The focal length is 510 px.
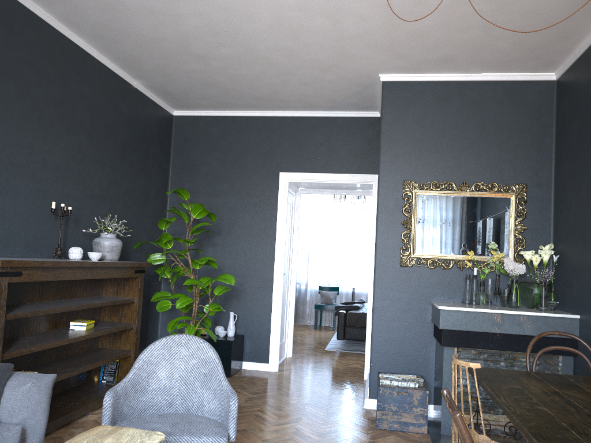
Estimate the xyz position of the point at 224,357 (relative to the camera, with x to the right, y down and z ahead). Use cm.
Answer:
(-74, 134, 538)

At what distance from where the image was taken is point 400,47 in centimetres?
407

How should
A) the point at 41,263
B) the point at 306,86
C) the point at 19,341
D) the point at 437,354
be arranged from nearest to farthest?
the point at 41,263
the point at 19,341
the point at 437,354
the point at 306,86

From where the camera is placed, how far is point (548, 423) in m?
1.82

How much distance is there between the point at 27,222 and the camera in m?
3.73

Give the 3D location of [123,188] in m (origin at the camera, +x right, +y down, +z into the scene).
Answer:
(-1.71, -0.41, 5.11)

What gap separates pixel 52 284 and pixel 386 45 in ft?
10.6

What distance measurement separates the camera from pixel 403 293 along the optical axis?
179 inches

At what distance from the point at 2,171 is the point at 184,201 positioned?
2.75 meters

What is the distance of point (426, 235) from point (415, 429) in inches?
63.6

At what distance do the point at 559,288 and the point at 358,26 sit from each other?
2630 millimetres

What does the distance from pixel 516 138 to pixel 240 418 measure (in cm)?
331

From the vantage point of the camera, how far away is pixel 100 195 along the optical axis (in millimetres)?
4683

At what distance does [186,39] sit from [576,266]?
138 inches

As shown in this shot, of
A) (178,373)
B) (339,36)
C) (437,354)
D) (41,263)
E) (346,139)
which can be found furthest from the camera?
(346,139)

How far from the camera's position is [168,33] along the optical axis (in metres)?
4.05

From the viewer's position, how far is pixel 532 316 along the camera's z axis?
3789mm

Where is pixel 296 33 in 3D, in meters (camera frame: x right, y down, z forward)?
(0.01, -1.51, 3.93)

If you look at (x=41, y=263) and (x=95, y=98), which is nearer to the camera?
(x=41, y=263)

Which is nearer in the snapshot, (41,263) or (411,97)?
(41,263)

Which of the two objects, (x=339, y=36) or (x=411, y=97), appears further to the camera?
(x=411, y=97)

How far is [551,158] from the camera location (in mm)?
4420

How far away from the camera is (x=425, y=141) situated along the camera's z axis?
460cm
